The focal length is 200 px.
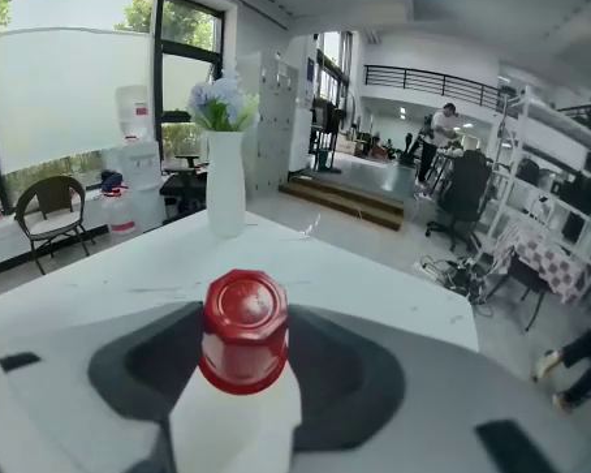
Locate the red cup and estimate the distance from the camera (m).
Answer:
(245, 331), 0.093 m

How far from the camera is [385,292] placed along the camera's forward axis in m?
0.38

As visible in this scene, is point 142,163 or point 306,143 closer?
point 142,163

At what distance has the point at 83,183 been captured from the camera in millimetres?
1240

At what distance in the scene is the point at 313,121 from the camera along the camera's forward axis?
12.271ft

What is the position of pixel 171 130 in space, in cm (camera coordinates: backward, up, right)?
(-186.7, 129.2, -148.1)

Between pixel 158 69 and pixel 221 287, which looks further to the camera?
pixel 158 69

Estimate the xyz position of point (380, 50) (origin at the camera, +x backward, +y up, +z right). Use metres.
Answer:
(-4.508, 5.495, 2.996)

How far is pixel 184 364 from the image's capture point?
0.247 feet

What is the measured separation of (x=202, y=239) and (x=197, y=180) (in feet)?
4.79

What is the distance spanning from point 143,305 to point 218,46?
3059mm

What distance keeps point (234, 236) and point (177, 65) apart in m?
2.50

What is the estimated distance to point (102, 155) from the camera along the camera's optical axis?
1322 mm

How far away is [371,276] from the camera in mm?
408

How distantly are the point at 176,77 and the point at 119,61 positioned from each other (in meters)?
0.70

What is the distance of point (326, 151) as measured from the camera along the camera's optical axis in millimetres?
3717

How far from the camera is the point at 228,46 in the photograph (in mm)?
1735

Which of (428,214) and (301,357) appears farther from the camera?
(428,214)
